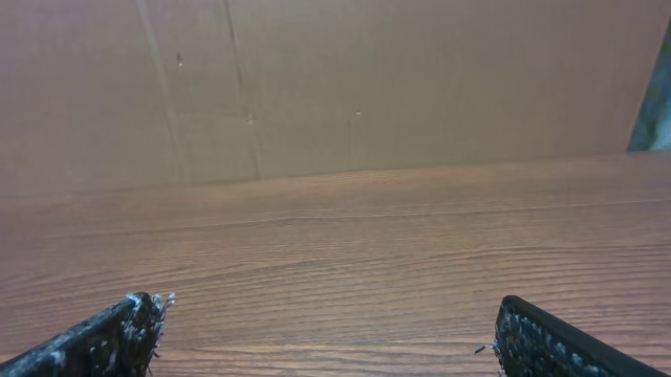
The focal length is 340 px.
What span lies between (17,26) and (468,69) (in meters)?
0.742

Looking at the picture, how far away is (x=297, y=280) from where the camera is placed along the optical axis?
1.252 ft

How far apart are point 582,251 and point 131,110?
2.333 feet

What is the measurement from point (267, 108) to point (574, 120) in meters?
0.532

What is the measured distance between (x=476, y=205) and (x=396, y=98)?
0.729 ft

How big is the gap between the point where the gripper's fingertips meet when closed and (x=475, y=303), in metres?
0.279

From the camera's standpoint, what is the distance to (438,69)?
55.6cm

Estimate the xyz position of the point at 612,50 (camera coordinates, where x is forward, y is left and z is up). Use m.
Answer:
(0.535, -0.444, 0.216)

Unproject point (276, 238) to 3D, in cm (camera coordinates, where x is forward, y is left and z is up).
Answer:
(46.1, 7.6, -7.0)

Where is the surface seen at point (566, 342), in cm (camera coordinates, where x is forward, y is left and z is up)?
(6.9, -4.8, -3.2)

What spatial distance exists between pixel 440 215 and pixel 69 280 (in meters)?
0.488

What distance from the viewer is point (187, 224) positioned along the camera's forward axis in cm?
51.8

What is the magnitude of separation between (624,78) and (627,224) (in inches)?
11.43

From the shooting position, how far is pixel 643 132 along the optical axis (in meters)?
0.590

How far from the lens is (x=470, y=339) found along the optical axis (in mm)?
290

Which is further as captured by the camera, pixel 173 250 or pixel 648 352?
pixel 173 250

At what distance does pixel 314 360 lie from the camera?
0.287m

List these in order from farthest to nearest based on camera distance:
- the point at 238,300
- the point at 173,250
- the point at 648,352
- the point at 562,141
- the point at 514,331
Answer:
1. the point at 562,141
2. the point at 173,250
3. the point at 238,300
4. the point at 648,352
5. the point at 514,331

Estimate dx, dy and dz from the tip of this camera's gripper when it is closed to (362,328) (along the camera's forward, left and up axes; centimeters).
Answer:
(21.8, -2.7, -9.6)

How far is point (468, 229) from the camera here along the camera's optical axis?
0.434 m

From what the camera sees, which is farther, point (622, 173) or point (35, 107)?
point (35, 107)

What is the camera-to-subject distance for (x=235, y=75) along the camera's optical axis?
0.575m

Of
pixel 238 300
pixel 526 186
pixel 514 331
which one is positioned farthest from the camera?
pixel 526 186

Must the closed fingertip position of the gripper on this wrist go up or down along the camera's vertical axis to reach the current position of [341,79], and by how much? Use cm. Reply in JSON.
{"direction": "up", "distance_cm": 21.5}

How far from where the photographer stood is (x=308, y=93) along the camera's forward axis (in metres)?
0.582

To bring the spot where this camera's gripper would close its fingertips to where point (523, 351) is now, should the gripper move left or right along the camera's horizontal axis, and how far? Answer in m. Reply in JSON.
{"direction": "right", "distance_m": 0.048}

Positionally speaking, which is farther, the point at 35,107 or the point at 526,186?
the point at 35,107
